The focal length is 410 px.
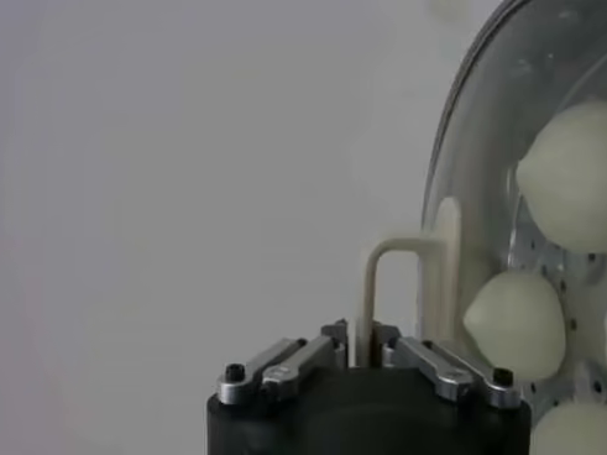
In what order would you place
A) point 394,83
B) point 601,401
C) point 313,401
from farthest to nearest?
point 394,83 > point 601,401 > point 313,401

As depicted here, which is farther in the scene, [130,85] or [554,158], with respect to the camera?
[130,85]

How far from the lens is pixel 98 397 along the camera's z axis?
1.606 ft

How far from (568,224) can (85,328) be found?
1.634 feet

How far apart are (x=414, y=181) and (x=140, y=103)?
326 mm

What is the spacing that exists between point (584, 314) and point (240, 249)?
1.162 ft

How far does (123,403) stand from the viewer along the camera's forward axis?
1.608 feet

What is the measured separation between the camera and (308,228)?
1.584 feet

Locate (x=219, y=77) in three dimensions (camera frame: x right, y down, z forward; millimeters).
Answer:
(-94, -170, 471)

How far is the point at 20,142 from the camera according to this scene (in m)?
0.476

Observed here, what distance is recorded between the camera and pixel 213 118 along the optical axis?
473 mm

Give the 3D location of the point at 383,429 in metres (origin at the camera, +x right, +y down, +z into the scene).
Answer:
(0.025, 0.062, 0.123)

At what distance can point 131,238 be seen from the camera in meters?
0.481

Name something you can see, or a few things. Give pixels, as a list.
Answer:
- handle (369, 292)

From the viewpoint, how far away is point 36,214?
0.480 metres

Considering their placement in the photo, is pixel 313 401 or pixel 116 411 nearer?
pixel 313 401

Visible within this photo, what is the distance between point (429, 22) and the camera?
463 mm

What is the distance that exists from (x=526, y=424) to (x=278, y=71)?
432 mm
